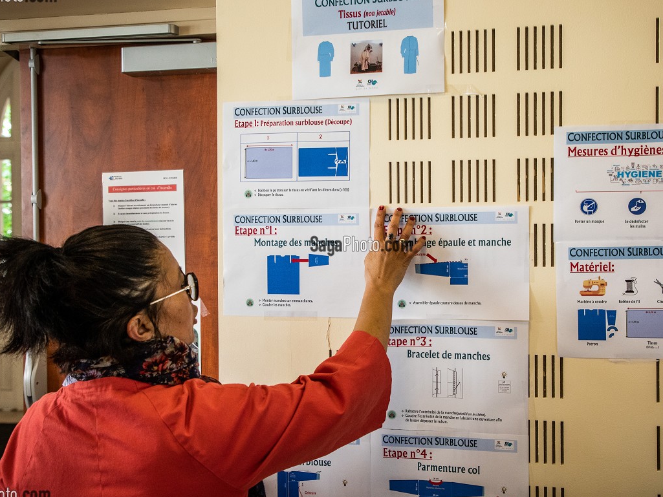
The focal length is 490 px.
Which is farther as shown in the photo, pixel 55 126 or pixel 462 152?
pixel 55 126

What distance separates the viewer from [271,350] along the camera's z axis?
1.24m

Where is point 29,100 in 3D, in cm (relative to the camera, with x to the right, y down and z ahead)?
(-92, -45, 155)

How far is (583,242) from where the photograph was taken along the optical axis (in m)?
1.07

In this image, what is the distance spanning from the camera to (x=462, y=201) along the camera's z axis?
3.69 ft

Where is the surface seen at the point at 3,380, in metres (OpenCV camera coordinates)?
(-2.82, 1.14, 4.42)

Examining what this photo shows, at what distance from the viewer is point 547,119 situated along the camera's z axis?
3.55ft

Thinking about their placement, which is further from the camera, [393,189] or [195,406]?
[393,189]

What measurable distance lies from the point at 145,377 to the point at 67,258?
0.82 feet

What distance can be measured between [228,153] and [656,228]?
1016 mm

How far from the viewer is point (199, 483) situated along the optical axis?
2.83 ft

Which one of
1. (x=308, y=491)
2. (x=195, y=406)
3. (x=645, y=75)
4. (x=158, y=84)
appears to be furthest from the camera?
(x=158, y=84)

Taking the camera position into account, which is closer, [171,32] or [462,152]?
[462,152]

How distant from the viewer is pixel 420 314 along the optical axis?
1145mm

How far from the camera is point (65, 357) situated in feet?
2.93

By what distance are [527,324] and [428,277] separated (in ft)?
0.82

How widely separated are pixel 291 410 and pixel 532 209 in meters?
0.68

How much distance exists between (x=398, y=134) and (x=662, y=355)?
773mm

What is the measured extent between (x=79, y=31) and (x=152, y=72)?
0.88 feet

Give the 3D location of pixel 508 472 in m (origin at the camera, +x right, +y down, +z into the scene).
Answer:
(0.41, 0.52, 1.11)

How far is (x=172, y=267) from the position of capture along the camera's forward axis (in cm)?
97

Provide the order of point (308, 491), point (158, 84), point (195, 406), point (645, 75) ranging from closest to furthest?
point (195, 406)
point (645, 75)
point (308, 491)
point (158, 84)

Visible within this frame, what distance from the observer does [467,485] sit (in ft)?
3.71
